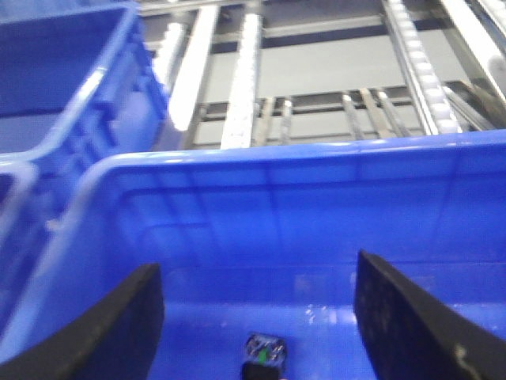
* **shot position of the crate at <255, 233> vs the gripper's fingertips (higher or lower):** higher
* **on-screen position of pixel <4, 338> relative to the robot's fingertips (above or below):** below
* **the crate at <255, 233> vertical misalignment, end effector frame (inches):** down 4.1
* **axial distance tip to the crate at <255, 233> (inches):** 9.1
